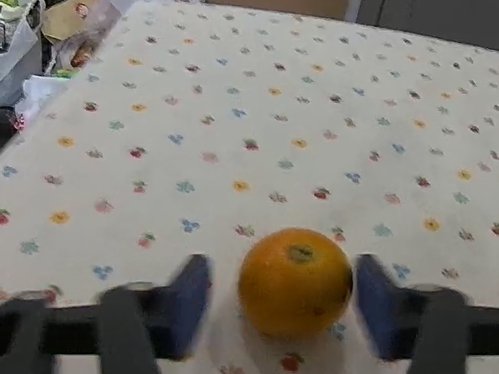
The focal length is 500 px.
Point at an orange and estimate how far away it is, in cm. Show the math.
Position in the image: (295, 279)
Edge pixels: (295, 228), (295, 337)
Size in pixels = 337 - 228 = 109 px
Physical size ≈ 3.6 cm
Depth = focal length · physical size / size in pixels = 500 · 3.6 / 109 = 16.5 cm
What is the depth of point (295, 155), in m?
0.248
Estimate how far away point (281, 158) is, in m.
0.245
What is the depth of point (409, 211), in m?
0.227
